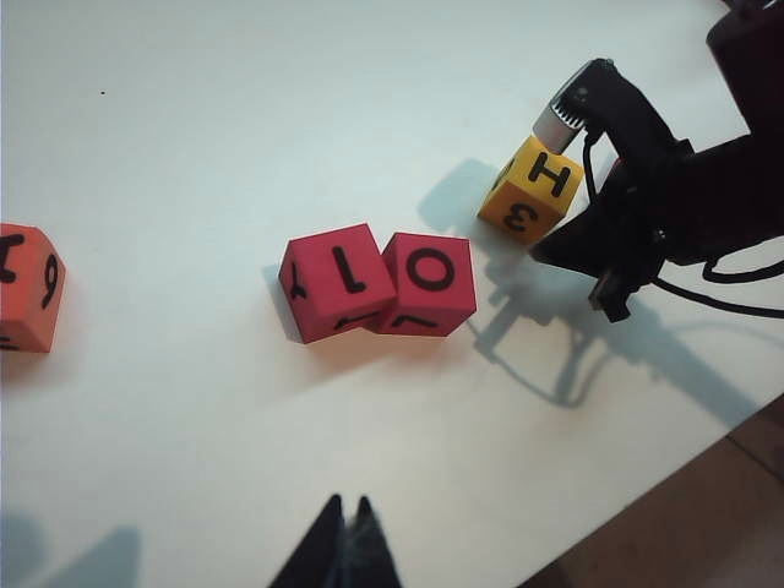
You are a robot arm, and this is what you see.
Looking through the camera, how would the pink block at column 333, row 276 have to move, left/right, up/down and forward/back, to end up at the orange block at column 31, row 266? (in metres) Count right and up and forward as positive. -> (-0.141, 0.003, -0.047)
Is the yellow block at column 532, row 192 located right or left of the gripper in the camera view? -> right
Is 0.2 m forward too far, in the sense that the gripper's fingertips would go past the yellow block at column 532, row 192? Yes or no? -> No.
